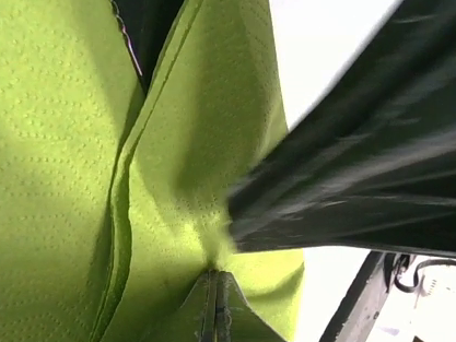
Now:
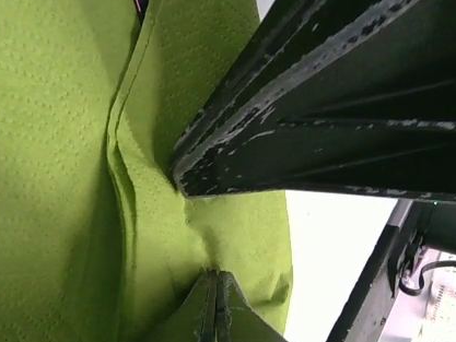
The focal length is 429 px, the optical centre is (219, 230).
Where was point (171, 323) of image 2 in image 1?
on the gripper
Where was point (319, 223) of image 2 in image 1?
hidden
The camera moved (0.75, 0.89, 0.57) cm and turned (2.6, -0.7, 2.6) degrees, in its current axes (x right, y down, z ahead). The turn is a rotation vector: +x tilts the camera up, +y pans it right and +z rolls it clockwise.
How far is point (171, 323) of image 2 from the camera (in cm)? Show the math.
Same point in image 1: it moves with the camera, so can't triangulate
Depth ≈ 9.7 cm
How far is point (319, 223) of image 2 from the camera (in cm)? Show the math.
Same point in image 1: hidden, so can't triangulate
Depth ≈ 23.4 cm
